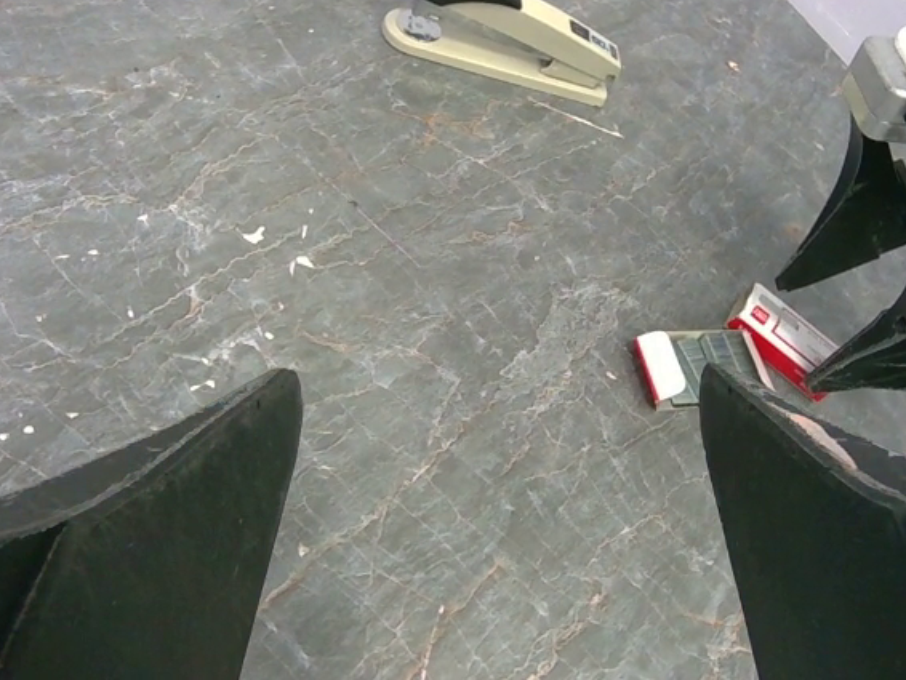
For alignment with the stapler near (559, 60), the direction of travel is right.
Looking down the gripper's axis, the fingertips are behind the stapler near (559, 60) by 0.315m.
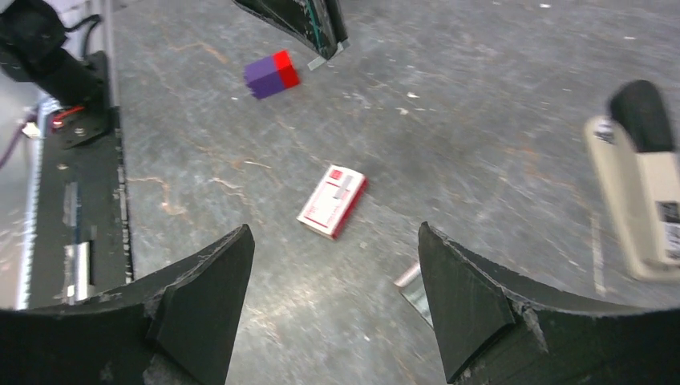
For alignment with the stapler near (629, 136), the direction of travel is right.
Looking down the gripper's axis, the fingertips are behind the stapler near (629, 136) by 0.119m.
